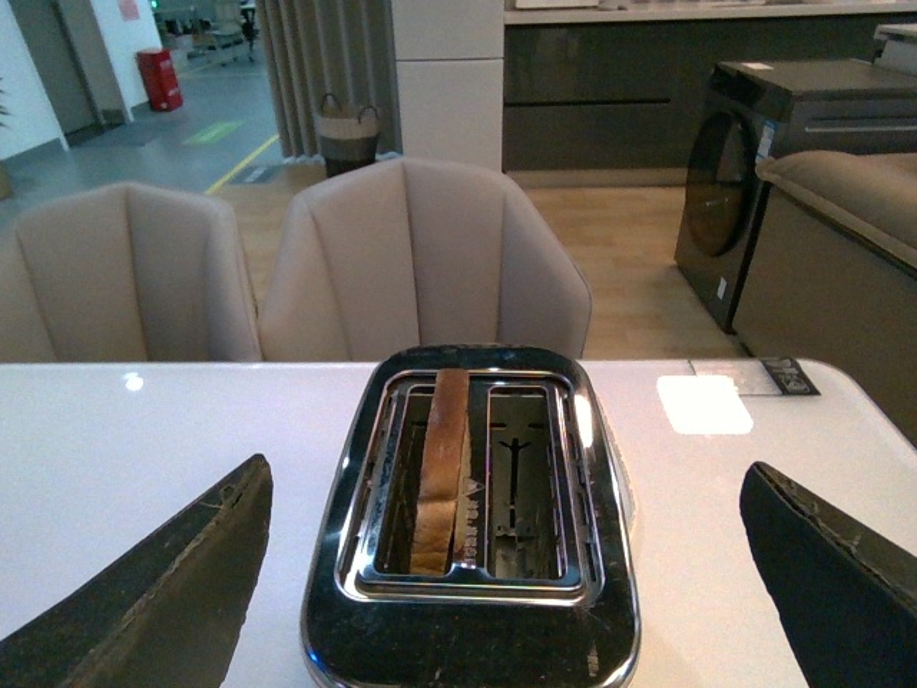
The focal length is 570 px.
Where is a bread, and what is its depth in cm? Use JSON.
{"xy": [442, 465], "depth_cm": 27.2}
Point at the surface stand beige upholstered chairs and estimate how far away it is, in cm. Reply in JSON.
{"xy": [417, 258], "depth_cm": 90.4}
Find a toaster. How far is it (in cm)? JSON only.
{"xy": [473, 532], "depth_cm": 27.3}
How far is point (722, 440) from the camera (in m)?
0.60
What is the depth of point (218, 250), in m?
0.79
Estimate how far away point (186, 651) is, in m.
0.07
